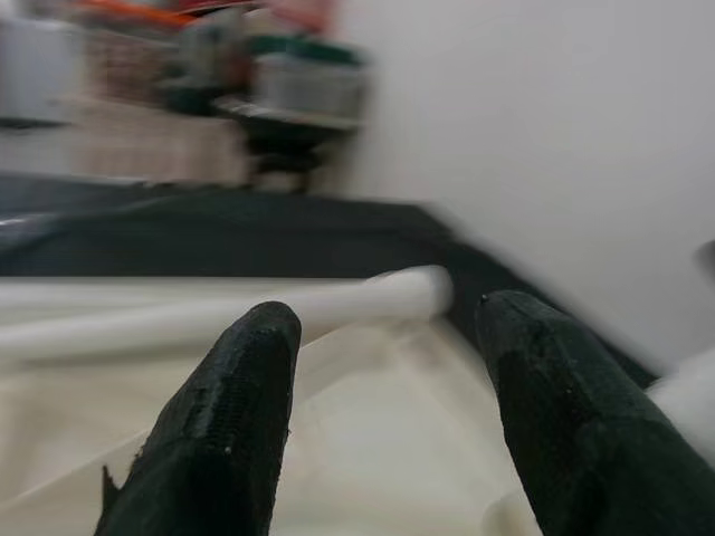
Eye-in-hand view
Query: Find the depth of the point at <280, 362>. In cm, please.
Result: 8.2 cm
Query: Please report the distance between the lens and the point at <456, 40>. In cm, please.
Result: 78.5 cm
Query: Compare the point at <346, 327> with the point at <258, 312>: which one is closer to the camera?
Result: The point at <258, 312>
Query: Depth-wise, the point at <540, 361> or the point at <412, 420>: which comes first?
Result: The point at <540, 361>
